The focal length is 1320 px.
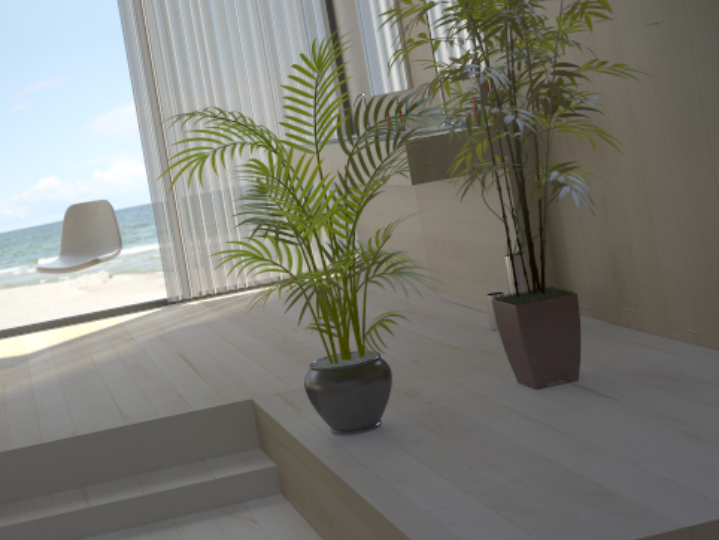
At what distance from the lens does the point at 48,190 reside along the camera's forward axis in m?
17.3

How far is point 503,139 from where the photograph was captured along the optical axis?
522 centimetres

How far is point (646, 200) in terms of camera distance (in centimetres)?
449

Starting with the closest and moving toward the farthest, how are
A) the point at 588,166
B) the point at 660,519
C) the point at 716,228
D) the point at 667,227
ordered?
the point at 660,519, the point at 716,228, the point at 667,227, the point at 588,166

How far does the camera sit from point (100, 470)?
4.50 m

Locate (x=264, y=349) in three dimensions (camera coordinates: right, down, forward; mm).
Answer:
(-398, 330, 5566)

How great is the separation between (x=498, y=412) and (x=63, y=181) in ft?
46.5

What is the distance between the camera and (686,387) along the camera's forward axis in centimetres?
386

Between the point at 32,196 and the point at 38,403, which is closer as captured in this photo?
the point at 38,403

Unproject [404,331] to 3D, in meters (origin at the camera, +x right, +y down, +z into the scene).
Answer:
(0.18, 0.25, 5.46)

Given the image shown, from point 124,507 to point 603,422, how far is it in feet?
5.13

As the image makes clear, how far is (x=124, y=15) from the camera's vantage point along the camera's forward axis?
7.23 m

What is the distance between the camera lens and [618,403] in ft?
12.5

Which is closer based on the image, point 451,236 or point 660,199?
point 660,199

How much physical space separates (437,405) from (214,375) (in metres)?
1.33

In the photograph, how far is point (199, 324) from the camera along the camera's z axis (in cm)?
660

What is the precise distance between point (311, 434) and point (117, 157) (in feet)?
45.6

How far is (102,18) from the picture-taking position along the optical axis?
17.2 m

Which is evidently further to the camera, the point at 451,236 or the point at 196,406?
the point at 451,236

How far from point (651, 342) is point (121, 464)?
1.82 metres

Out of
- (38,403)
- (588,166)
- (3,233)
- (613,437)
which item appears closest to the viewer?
(613,437)

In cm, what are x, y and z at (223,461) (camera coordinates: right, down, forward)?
(-46, 64, 453)

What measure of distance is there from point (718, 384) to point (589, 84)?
131 centimetres
